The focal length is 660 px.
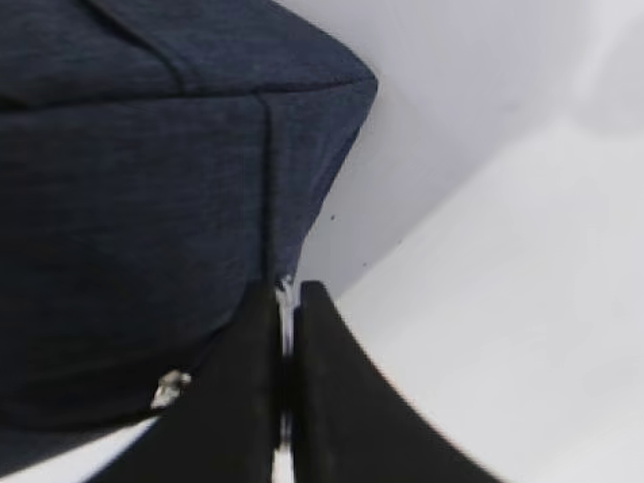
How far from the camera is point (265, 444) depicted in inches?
2.95

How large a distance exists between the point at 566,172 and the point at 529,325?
0.05 m

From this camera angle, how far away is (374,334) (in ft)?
0.73

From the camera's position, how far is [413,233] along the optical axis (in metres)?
0.22

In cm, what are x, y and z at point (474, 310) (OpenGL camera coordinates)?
(4.7, -2.1, -21.0)

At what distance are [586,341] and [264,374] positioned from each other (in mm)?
139

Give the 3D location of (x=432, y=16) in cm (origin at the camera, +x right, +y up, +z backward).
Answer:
(3.5, 7.1, -20.9)

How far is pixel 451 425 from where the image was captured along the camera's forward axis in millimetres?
216

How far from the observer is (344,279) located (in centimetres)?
22.5

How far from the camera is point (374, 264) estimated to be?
0.22m

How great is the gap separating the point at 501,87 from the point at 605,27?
1.27 inches

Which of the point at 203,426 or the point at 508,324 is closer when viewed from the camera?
the point at 203,426

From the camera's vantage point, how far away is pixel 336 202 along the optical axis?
22.4 centimetres

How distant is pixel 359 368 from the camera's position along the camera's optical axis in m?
0.09

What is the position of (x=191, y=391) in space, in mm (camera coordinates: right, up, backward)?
(-16, -19, -84)

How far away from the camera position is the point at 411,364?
218mm

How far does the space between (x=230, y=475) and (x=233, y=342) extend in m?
0.03

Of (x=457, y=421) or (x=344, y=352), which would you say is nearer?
(x=344, y=352)
